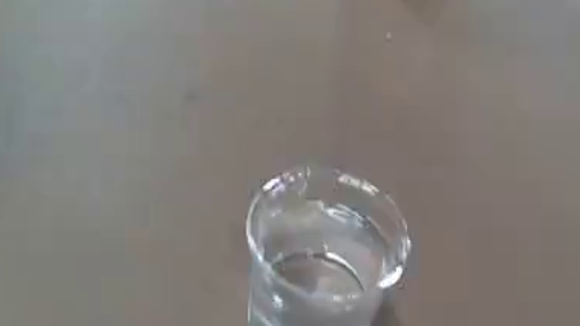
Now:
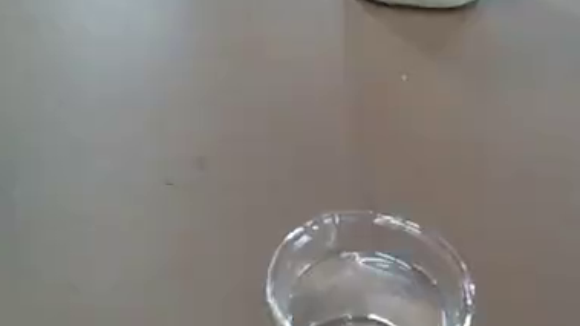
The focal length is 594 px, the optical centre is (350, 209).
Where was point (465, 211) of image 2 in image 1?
[426, 171]
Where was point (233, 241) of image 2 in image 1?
[219, 175]
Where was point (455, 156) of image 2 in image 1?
[424, 119]
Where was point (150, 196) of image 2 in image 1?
[148, 126]
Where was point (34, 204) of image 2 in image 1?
[42, 122]
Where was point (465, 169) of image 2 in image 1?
[432, 132]
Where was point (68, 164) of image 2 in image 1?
[73, 87]
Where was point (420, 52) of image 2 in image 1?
[407, 13]
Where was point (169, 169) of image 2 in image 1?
[165, 102]
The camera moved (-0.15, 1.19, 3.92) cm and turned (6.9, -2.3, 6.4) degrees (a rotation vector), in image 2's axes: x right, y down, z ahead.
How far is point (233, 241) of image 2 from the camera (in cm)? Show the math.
Same point in image 1: (219, 175)
Lens distortion: small
Corrected for the turn = (219, 175) rotated by (-6.9, 2.3, -6.4) degrees = (245, 260)
Disparity in y = 260 - 241 = 19 px
Pixels from centre = 260 - 209 = 51 px
Depth = (focal length * move down - pixels from centre * move ahead) / disparity = (594 * 1.19 - 51 * 3.92) / 19 = (706.86 - 199.92) / 19 = 506.94 / 19 = 26.7 cm
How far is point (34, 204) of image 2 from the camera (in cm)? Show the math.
Same point in image 1: (42, 122)
Lens distortion: small
Corrected for the turn = (42, 122) rotated by (-6.9, 2.3, -6.4) degrees = (70, 228)
Disparity in x = 70 - 34 = 36 px
Pixels from centre = 70 - 350 = -280 px
Depth = (focal length * move right - pixels from centre * move ahead) / disparity = (594 * (-0.15) - (-280) * 3.92) / 36 = (-89.1 - (-1097.6)) / 36 = 1008.5 / 36 = 28.0 cm
